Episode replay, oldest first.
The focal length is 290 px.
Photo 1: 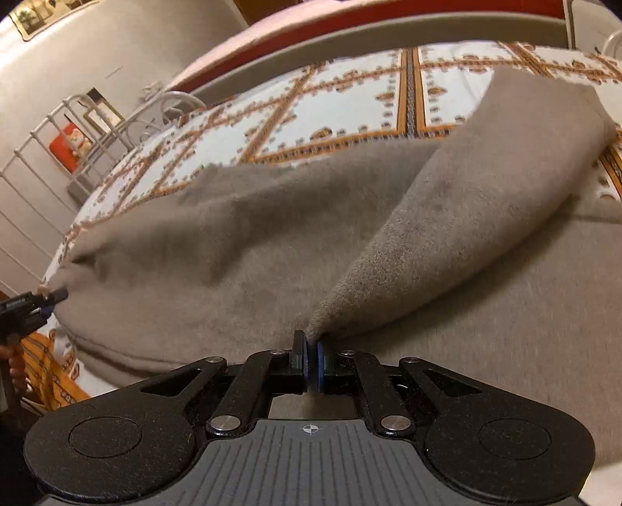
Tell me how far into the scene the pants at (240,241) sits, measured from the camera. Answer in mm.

~214 millimeters

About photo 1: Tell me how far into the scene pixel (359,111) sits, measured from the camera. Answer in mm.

~309 millimeters

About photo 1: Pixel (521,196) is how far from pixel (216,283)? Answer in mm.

~211 millimeters

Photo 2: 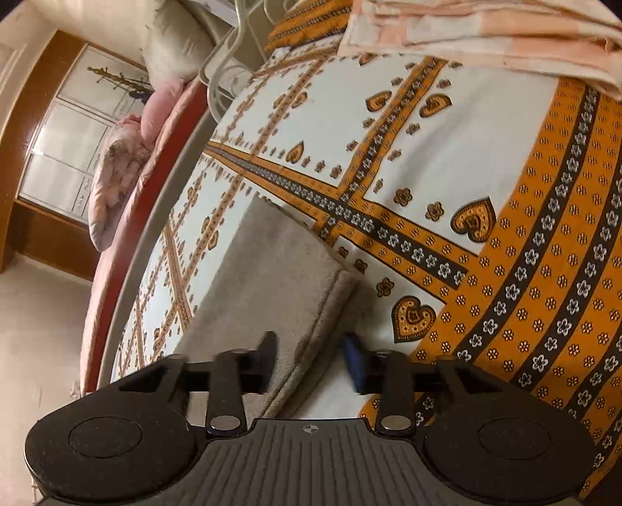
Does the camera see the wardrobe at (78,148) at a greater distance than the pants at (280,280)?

Yep

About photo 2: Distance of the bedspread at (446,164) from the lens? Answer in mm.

~165 millimeters

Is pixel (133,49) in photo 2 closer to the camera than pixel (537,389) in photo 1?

Nope

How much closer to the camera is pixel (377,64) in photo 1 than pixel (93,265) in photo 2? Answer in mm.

3238 millimeters

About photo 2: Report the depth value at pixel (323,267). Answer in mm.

~188 millimeters

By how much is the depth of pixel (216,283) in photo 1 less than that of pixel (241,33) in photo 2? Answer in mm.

329 millimeters

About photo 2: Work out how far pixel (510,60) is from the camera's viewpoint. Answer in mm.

~136 millimeters

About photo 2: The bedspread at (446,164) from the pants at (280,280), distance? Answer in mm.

~144 millimeters

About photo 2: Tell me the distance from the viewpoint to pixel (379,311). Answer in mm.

~169 millimeters

